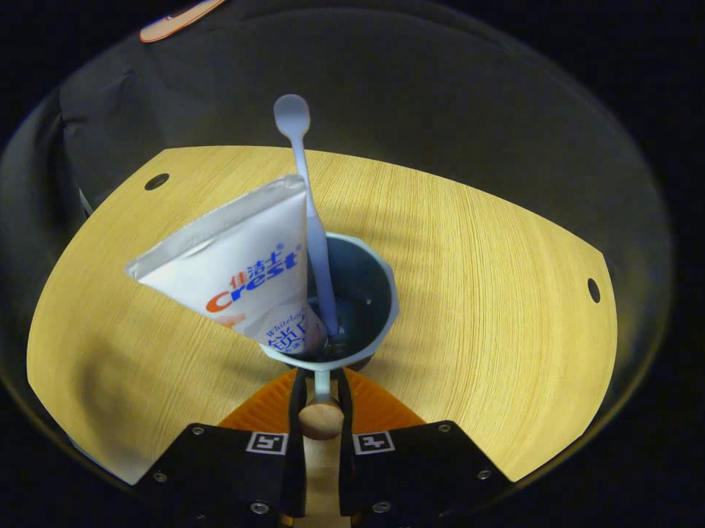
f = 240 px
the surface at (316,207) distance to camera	29.1 cm.
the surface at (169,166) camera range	35.5 cm.
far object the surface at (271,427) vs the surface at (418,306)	The surface at (418,306).
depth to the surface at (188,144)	38.6 cm.
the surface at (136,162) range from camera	36.3 cm.
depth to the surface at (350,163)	35.1 cm.
